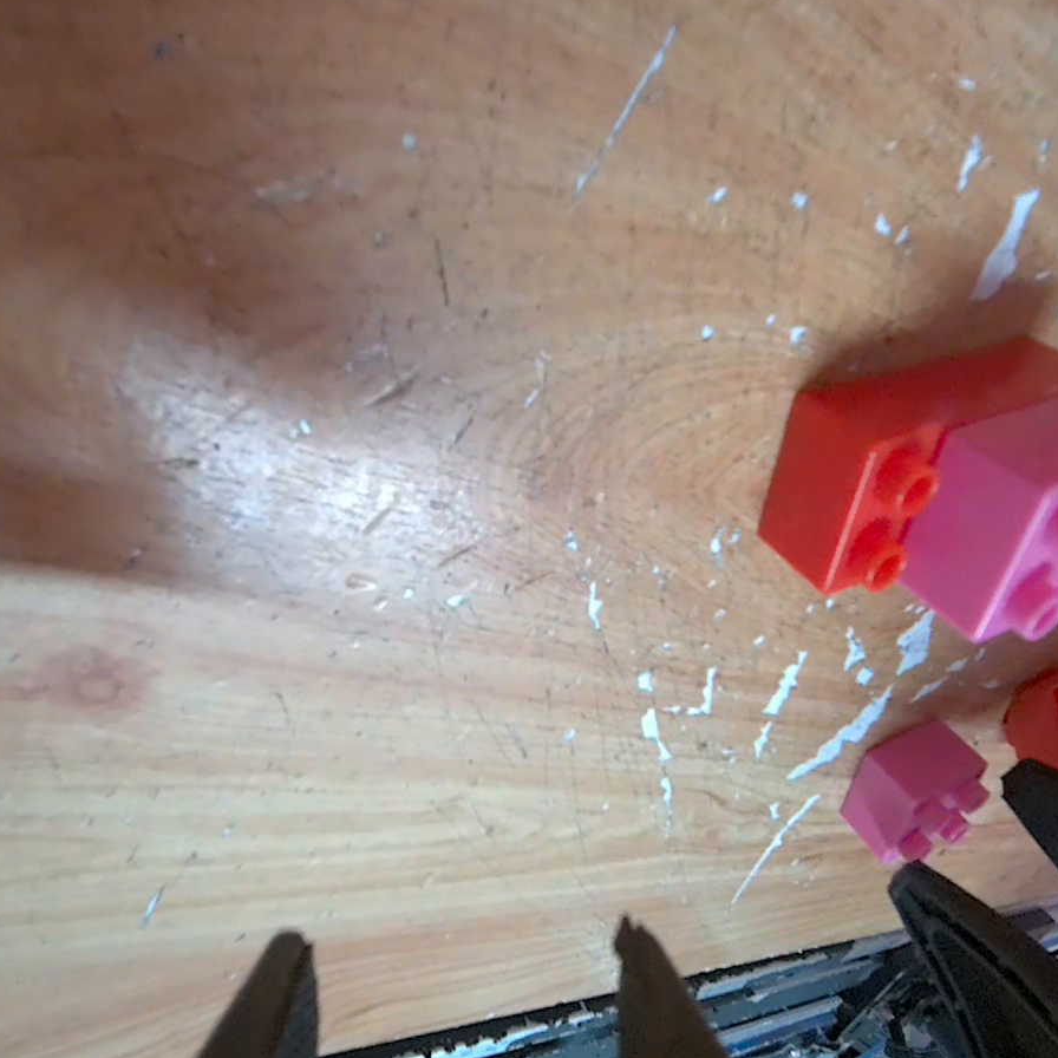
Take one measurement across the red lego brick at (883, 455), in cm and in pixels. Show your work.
Actual size ≈ 6.6 cm
Edge pixels: (774, 548), (1025, 336)
Apparent size = √((1025 − 774)² + (548 − 336)²) = 329 px
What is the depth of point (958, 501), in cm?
13.6
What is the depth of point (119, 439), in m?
0.097
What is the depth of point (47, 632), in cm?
10.8
